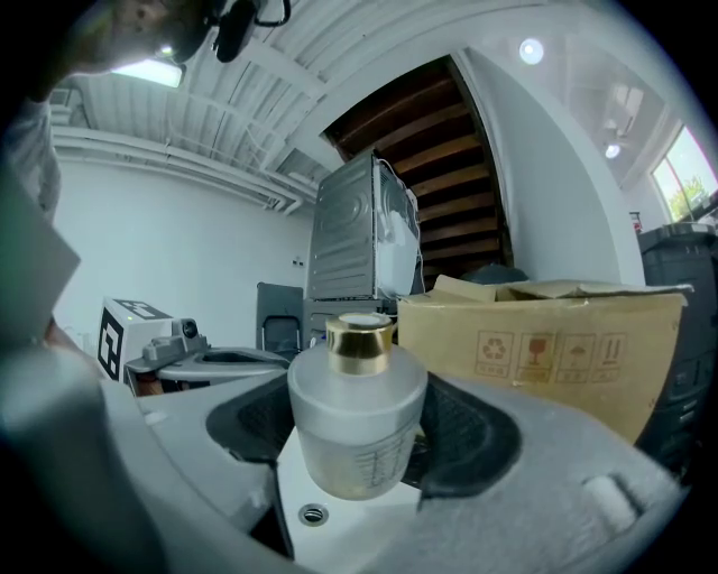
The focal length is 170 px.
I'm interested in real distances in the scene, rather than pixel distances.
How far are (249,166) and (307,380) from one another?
2761 millimetres

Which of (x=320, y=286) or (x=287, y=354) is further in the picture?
(x=287, y=354)

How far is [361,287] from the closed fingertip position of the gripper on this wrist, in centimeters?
64.8

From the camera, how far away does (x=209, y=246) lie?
5.265 ft

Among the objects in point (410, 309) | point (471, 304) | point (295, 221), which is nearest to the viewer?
point (471, 304)

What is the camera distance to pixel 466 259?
2055 millimetres

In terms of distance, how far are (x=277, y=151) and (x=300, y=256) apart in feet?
5.001

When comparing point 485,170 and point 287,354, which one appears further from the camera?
point 287,354

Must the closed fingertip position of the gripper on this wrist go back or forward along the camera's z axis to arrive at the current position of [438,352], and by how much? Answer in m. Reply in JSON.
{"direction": "forward", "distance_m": 0.151}

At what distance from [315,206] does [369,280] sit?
2.357 feet

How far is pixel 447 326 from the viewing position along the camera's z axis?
0.248 meters

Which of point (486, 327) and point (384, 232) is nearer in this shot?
point (486, 327)

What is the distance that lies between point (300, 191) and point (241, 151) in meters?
0.940

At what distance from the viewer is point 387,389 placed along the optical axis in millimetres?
61

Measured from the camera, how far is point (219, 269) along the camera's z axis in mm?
1687

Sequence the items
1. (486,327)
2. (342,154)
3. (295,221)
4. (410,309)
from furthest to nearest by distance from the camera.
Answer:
(295,221)
(342,154)
(410,309)
(486,327)

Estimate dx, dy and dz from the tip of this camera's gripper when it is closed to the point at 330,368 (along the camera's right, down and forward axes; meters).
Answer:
(-0.005, -0.019, -0.042)

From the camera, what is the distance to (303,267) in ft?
8.625

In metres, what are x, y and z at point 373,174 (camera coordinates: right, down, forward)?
(0.069, -0.584, 0.796)

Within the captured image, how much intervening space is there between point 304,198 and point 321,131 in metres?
1.105

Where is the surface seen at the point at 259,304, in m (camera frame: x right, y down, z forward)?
(-1.214, 0.234, 1.869)

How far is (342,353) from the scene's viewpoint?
6.0cm

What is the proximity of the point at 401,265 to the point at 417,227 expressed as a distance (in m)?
0.442

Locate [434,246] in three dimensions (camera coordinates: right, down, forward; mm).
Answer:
(995, -521, 2113)

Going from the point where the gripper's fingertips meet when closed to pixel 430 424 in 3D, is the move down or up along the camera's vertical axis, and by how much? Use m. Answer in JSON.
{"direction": "down", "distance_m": 0.018}

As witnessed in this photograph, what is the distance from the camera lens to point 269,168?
1624 millimetres

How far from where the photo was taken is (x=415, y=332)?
28.9 centimetres
